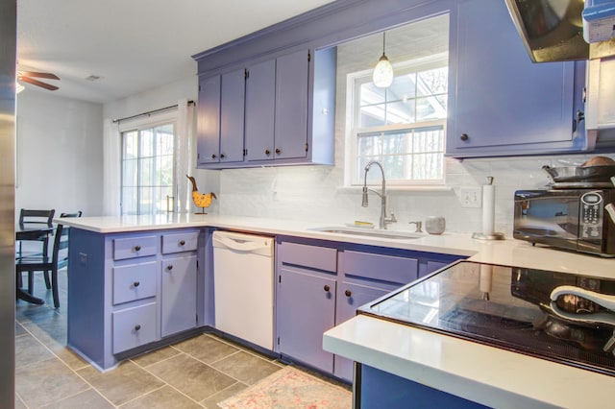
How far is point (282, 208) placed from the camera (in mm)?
3117

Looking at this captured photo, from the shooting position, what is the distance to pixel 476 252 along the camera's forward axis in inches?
60.4

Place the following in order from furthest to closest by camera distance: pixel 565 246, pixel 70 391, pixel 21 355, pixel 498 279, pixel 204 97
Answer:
pixel 204 97 → pixel 21 355 → pixel 70 391 → pixel 565 246 → pixel 498 279

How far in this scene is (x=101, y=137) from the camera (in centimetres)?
531

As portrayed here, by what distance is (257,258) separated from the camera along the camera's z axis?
2393 mm

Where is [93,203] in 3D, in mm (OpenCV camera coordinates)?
(-3187, -21, 5266)

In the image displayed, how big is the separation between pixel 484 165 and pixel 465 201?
239mm

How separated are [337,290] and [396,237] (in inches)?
21.7

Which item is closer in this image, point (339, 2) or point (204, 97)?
point (339, 2)

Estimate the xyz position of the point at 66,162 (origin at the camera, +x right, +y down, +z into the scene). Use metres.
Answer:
(-3.38, -0.59, 4.96)

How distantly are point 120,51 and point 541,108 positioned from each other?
11.3ft

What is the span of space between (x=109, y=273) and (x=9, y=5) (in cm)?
172

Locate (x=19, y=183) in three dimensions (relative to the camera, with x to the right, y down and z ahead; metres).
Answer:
(-3.68, -0.26, 4.52)

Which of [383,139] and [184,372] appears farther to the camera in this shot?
[383,139]

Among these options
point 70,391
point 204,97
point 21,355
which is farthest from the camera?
point 204,97

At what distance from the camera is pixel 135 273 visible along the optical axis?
2.34 m

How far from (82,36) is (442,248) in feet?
10.8

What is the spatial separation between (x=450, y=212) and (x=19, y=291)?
3.93 metres

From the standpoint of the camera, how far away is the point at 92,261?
2275 millimetres

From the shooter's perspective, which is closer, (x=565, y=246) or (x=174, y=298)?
(x=565, y=246)

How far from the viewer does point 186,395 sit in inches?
76.9

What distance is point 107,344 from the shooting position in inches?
87.0

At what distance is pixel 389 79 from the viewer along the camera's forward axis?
2.27 m
